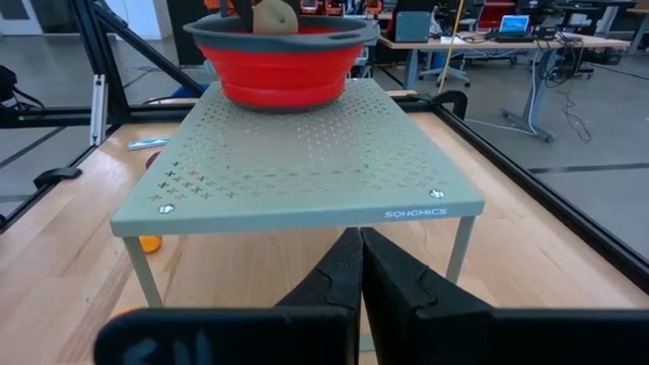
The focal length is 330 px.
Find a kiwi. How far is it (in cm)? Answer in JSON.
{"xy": [274, 14], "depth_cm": 34.4}
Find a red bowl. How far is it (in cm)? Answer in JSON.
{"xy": [280, 71], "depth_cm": 29.6}
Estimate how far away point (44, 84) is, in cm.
345.1
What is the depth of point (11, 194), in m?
2.013
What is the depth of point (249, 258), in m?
0.380
